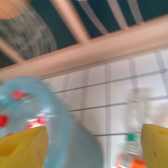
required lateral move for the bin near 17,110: left
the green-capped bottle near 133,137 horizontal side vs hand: right
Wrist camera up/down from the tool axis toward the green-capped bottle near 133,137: down
